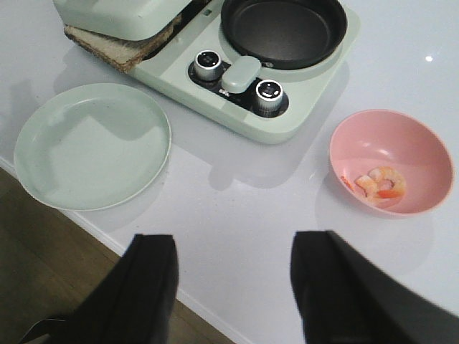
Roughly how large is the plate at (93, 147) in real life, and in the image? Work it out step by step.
Actual size ≈ 18.1 cm
Edges: (15, 147), (169, 147)
Apparent size = 169 − 15 = 154 px
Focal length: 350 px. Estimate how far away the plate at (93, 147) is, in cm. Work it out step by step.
Distance = focal length × actual size / apparent size = 350 × 18.1 / 154 = 41.1 cm
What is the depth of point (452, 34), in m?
0.575
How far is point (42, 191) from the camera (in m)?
0.412
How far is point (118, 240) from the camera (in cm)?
39.1
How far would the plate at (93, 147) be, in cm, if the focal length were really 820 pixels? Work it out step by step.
Distance = focal length × actual size / apparent size = 820 × 18.1 / 154 = 96.4 cm
